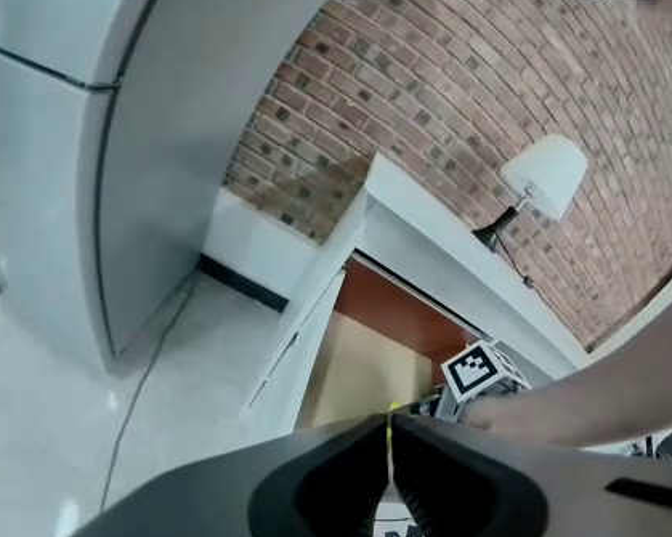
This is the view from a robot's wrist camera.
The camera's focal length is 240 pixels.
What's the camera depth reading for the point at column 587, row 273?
0.797 m
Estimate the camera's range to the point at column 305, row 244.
0.897 m
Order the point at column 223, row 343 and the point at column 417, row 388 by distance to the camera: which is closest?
the point at column 417, row 388
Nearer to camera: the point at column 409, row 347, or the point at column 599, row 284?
the point at column 409, row 347
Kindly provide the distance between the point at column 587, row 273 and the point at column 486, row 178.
0.780 m
